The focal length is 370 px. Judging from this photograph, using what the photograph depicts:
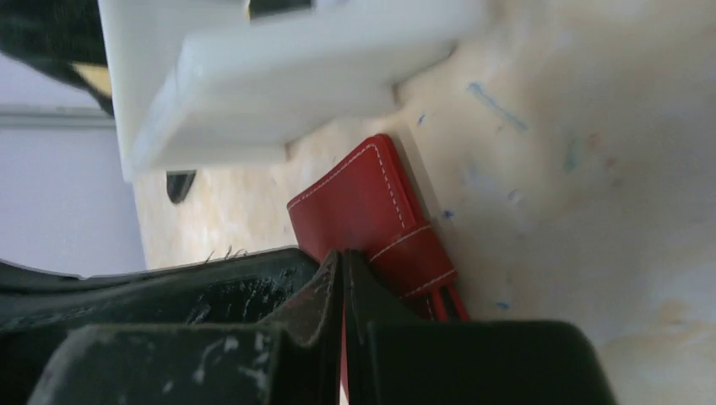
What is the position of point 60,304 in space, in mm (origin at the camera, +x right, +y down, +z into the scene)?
(-84, 28, 102)

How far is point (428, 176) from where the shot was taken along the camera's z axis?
0.131 meters

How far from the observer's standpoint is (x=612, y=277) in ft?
0.294

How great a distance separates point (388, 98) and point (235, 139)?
0.256ft

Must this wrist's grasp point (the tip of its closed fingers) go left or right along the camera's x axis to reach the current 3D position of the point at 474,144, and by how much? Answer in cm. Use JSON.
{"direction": "right", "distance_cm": 4.1}

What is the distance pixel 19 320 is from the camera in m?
0.092

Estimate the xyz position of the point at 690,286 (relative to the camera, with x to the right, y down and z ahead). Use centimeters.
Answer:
(7.2, 1.8, 7.8)

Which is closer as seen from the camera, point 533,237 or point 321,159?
point 533,237

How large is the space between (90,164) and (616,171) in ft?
2.808

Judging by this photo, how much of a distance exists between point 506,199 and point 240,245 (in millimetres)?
226

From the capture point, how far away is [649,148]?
0.265 ft

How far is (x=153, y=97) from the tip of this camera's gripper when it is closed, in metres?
0.137

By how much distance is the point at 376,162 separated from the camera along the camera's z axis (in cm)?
13.3

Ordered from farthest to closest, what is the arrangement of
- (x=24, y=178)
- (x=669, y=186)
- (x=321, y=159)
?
1. (x=24, y=178)
2. (x=321, y=159)
3. (x=669, y=186)

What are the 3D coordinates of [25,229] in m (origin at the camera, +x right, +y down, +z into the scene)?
(-0.577, 0.044, 0.625)

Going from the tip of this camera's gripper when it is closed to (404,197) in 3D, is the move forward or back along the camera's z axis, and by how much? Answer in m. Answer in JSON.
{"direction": "back", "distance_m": 0.021}

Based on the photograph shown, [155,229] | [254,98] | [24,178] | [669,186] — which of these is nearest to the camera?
[669,186]

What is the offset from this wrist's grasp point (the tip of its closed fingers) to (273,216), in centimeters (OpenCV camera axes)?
(-5.1, -1.3, 8.5)

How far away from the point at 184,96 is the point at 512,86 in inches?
3.46

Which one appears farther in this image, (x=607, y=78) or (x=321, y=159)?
(x=321, y=159)

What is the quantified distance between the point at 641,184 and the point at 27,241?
83.6 cm

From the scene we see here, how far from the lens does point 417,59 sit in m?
0.115

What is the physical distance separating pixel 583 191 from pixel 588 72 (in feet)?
0.097

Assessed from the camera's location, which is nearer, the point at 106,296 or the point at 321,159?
the point at 106,296

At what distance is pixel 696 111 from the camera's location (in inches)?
2.93

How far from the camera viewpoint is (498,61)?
0.346ft

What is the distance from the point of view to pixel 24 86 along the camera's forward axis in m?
0.593
